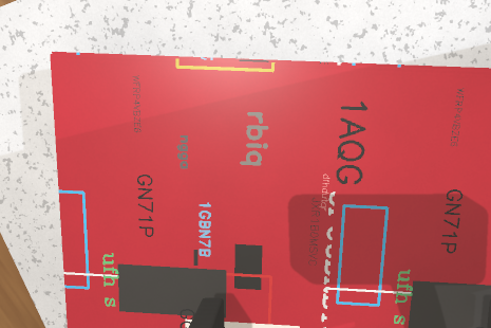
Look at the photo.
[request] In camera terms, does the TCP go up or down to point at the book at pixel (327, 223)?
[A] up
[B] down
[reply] [A] up
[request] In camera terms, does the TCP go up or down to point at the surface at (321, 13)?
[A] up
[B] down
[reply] [A] up
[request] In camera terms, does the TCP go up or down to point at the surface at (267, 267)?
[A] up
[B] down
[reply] [A] up
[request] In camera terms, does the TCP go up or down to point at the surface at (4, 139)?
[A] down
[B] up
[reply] [B] up
